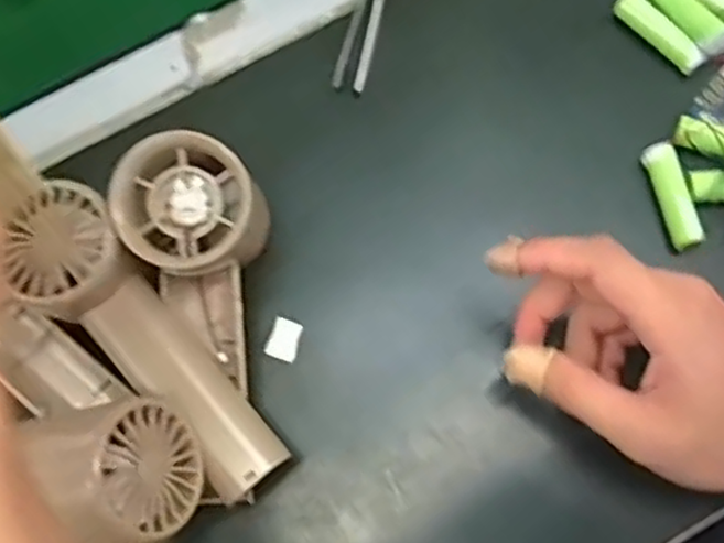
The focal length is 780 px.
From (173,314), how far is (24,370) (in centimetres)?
7.6

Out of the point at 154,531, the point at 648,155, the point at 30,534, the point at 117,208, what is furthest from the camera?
the point at 648,155

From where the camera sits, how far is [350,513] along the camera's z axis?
342mm

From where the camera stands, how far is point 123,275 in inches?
13.46

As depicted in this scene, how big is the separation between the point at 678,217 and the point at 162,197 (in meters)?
0.23

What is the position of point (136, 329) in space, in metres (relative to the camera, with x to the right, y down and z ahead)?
(-0.096, 0.025, 0.343)

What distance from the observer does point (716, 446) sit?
0.28 meters

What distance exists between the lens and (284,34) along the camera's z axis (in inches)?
16.58

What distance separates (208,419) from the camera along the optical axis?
1.090 feet

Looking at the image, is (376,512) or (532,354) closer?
(532,354)

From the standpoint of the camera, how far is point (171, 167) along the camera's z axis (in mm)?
337

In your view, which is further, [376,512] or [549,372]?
[376,512]

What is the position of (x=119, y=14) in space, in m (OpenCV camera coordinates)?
(-0.163, -0.174, 0.549)

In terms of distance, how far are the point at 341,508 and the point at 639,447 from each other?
0.13 meters

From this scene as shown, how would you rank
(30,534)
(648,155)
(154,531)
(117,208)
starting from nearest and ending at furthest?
(30,534), (154,531), (117,208), (648,155)

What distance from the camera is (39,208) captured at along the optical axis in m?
0.34

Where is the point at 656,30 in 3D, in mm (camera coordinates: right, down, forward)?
(145, -119, 380)

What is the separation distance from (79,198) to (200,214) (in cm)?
5.1

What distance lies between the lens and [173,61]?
419 millimetres

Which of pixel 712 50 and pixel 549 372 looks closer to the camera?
pixel 549 372

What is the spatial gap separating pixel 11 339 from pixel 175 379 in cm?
8.9

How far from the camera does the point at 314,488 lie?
35.0 centimetres

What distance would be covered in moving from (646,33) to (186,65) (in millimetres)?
235
